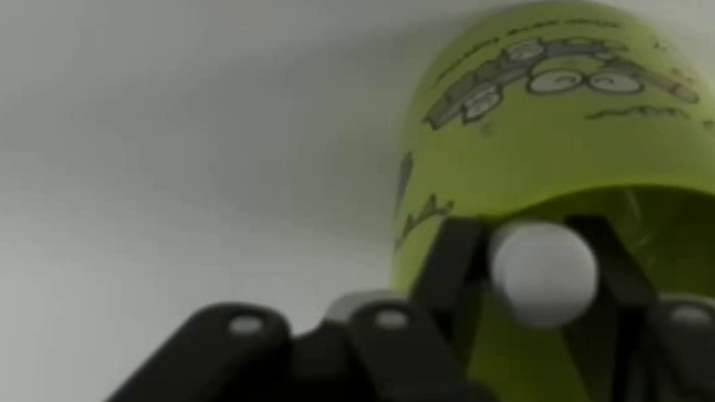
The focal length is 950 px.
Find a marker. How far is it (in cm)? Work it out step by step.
Pixel: (545, 274)
Endpoints: (489, 275), (598, 275)
Size in the image = 598 - 489 = 109 px
Actual size ~ 1.6 cm
Distance = focal length * actual size / size in the image = 950 * 1.6 / 109 = 13.9 cm
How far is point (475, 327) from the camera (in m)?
0.126
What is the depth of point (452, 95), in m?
0.215
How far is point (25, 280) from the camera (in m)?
0.294
